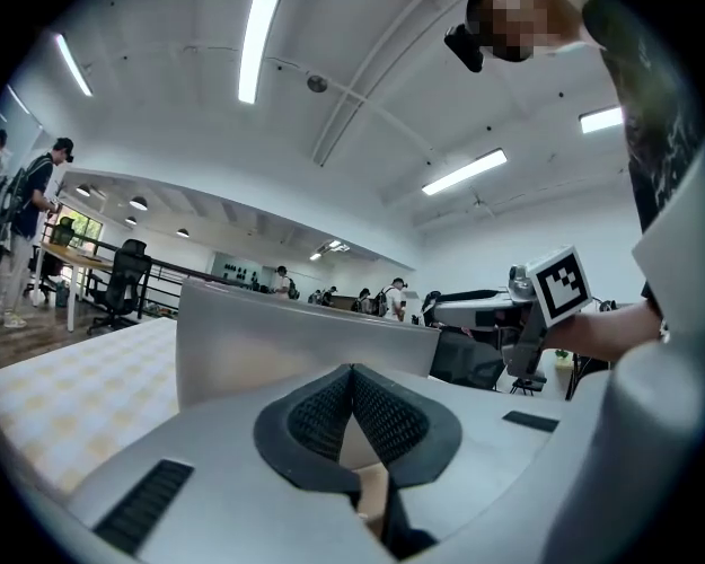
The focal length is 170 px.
point (279, 186) z distance from camera:
2.9 m.
point (336, 351) camera range:
0.2 m.
farther from viewpoint point (306, 247) vs point (375, 219):
Point (306, 247).
